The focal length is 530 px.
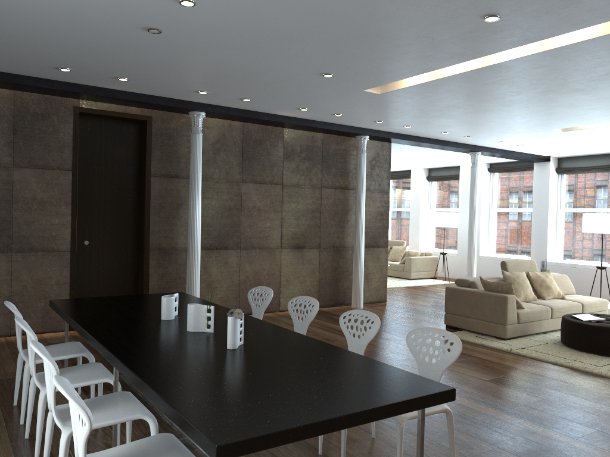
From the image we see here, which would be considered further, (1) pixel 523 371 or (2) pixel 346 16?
(1) pixel 523 371

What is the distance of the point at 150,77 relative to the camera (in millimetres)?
5813

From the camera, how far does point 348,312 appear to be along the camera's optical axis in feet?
12.9

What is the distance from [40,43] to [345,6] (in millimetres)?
2824

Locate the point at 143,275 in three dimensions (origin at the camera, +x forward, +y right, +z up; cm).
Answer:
(713, -217, -64)

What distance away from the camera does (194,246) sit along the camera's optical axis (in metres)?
7.18

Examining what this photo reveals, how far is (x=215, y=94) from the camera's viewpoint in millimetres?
6526

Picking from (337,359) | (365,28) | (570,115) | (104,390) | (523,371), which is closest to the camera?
(337,359)

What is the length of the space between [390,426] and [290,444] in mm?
801

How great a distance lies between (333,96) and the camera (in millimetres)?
6486

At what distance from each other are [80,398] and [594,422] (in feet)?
12.3

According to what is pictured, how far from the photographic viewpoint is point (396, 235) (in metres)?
16.1

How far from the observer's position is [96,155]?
694cm

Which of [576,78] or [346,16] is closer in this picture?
[346,16]

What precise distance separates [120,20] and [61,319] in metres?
4.00

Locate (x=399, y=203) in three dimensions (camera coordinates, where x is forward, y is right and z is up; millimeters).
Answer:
(16087, 2875, 753)

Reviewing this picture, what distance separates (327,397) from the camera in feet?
7.39

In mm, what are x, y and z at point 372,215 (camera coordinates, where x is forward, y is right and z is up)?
(9374, 1200, 227)

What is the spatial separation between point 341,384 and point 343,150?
22.5 ft

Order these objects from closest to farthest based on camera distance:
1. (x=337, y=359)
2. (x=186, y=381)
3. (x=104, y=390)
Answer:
(x=186, y=381) → (x=337, y=359) → (x=104, y=390)

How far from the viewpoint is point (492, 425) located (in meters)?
3.89

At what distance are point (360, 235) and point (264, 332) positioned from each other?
18.1 ft

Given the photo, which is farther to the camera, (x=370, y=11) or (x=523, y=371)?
(x=523, y=371)
